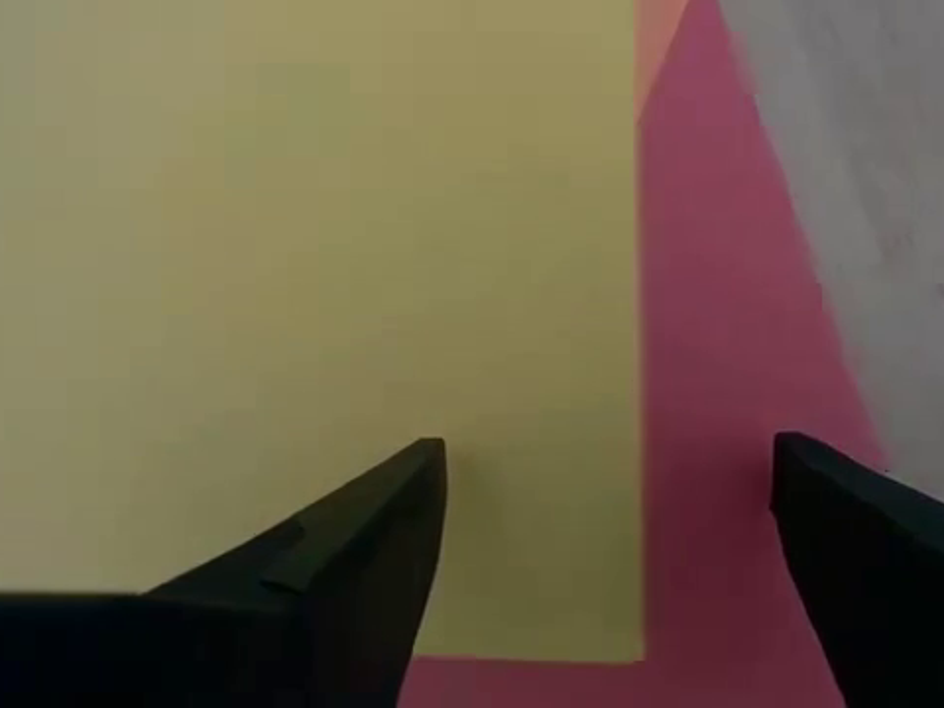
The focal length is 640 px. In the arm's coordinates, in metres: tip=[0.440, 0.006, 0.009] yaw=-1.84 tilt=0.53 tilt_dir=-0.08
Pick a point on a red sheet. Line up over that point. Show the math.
Red sheet: at (716, 394)
Where the gripper would land: (602, 464)
Offset right in the image ≈ 0.021 m
Offset up in the image ≈ 0.013 m
Image right, in the arm's axes = (cos(yaw), sin(yaw)) = (cos(-1.84), sin(-1.84)) = (-0.266, -0.964)
Image up, in the arm's axes = (-sin(yaw), cos(yaw)) = (0.964, -0.266)
Move = offset right · image right + offset up · image up = 0.021 · (-0.266, -0.964) + 0.013 · (0.964, -0.266) = (0.007, -0.024) m
Goal = tip + move = (0.440, 0.006) + (0.007, -0.024) = (0.447, -0.018) m
Length of the move = √(0.007² + (-0.024)²) = 0.025 m
Lined up before the move (within 0.02 m)? 0.025 ≥ 0.02, so no
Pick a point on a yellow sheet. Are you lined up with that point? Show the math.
Yellow sheet: at (264, 295)
Where the gripper would land: (602, 464)
Offset right in the image ≈ -0.066 m
Offset up in the image ≈ 0.033 m
Image right, in the arm's axes = (cos(yaw), sin(yaw)) = (cos(-1.84), sin(-1.84)) = (-0.266, -0.964)
Image up, in the arm's axes = (-sin(yaw), cos(yaw)) = (0.964, -0.266)
Move = offset right · image right + offset up · image up = -0.066 · (-0.266, -0.964) + 0.033 · (0.964, -0.266) = (0.049, 0.055) m
Goal = tip + move = (0.440, 0.006) + (0.049, 0.055) = (0.489, 0.061) m
Length of the move = √(0.049² + 0.055²) = 0.074 m
Lined up (within 0.02 m)? 0.074 ≥ 0.02, so no
